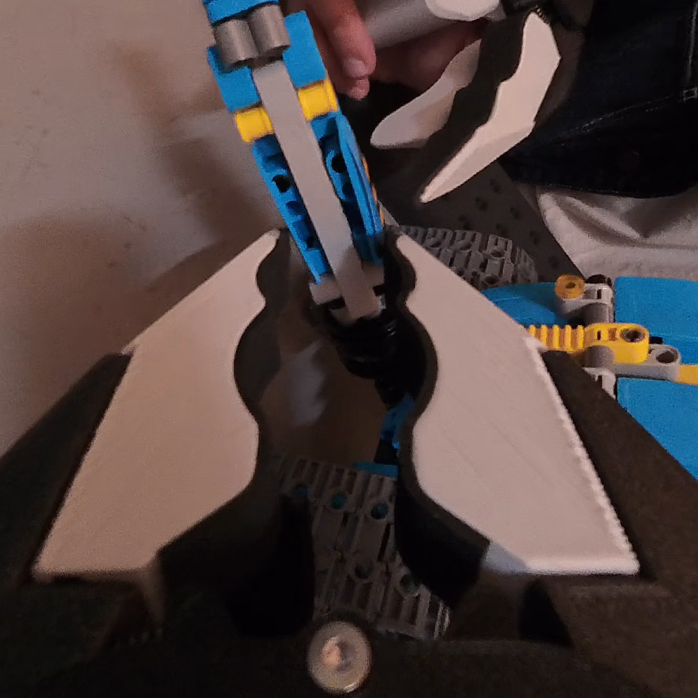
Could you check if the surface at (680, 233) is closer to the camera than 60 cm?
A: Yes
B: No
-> A
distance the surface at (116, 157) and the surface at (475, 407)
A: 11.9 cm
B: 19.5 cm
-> B
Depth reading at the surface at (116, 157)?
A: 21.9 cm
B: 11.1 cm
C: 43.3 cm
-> A
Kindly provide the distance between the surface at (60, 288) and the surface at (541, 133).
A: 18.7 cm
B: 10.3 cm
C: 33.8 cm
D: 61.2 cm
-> C
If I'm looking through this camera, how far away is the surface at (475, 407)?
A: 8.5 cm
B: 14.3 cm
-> A
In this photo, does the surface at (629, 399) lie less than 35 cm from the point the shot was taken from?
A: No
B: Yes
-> B
